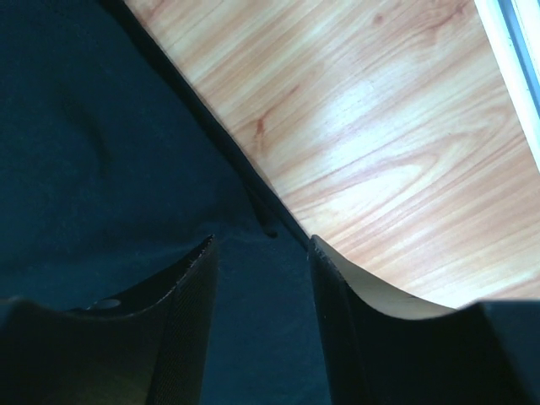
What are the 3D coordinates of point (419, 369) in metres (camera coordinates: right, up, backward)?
(0.024, -0.027, -0.051)

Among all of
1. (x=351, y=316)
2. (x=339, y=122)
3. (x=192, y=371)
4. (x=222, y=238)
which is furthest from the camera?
(x=222, y=238)

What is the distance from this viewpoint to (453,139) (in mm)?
157

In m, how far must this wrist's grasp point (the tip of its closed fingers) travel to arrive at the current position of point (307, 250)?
0.04

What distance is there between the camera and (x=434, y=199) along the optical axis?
17.1 cm

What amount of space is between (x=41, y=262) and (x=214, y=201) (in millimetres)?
109

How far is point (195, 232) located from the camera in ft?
0.58

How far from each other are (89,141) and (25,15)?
0.05 m

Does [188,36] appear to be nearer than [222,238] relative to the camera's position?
Yes

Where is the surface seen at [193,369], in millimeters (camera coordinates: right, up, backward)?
(-22, -52, -100)

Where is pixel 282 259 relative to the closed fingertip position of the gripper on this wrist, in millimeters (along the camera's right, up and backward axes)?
(10, -13, -37)

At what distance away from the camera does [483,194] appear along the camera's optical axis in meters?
0.17

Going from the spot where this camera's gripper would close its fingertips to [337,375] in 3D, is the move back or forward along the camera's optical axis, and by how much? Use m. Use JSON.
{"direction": "back", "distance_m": 0.055}

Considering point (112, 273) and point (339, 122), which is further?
point (112, 273)

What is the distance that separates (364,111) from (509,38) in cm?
6.6

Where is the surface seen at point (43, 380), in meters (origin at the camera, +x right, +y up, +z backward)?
(-0.027, -0.022, -0.039)

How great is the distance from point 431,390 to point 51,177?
0.18 metres

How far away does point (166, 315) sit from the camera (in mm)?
74

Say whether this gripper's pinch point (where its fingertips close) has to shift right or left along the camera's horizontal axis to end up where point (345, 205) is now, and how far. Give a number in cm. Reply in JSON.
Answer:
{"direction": "right", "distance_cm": 4.3}

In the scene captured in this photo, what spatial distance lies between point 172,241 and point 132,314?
0.386ft

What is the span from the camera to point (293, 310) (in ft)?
0.67

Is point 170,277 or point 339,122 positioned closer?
point 170,277

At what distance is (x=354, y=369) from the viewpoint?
76mm

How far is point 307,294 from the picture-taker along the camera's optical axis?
19.8 centimetres

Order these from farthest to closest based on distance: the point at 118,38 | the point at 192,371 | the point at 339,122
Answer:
the point at 339,122, the point at 118,38, the point at 192,371

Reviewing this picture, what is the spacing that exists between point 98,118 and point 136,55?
0.03 meters

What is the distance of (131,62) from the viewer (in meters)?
0.14
